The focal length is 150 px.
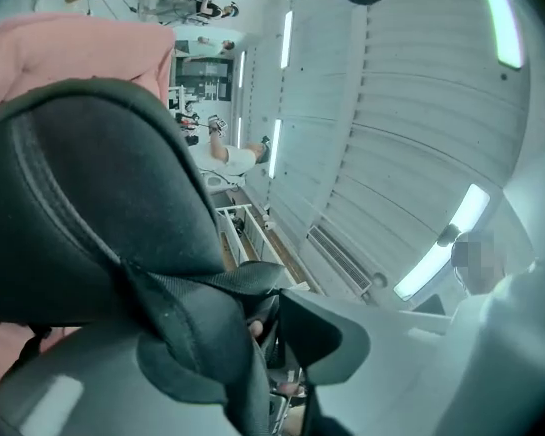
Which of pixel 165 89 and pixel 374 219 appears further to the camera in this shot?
pixel 374 219

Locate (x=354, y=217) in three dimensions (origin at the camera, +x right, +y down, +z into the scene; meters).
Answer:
(1.190, -0.006, 2.089)

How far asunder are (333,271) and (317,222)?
907mm

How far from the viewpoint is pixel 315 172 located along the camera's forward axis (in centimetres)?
261.5

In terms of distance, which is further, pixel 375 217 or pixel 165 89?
pixel 375 217

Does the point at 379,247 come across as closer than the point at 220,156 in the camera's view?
No

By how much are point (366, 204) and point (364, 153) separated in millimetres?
670

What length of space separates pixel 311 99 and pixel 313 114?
0.299 metres

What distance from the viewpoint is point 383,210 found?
1.693 m

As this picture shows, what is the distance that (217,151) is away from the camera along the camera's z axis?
1.149 m

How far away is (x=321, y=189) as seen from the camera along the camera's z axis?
231.0 centimetres

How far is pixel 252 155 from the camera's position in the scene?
134.3 cm

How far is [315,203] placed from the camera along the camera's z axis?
2.454 m

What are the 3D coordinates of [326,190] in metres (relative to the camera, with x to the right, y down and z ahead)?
(0.854, -0.429, 2.325)

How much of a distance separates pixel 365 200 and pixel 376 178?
0.325 m

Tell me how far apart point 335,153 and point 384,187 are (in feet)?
2.611

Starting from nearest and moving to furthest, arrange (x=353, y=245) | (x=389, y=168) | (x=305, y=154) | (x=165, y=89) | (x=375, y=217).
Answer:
(x=165, y=89) → (x=389, y=168) → (x=375, y=217) → (x=353, y=245) → (x=305, y=154)

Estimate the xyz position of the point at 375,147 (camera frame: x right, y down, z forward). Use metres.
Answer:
(1.294, -0.860, 1.617)

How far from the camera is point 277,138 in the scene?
2771 millimetres

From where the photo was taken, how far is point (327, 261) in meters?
2.263

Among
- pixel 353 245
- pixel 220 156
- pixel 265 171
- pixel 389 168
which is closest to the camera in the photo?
pixel 220 156

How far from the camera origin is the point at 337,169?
7.073ft

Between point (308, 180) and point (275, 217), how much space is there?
5.048ft
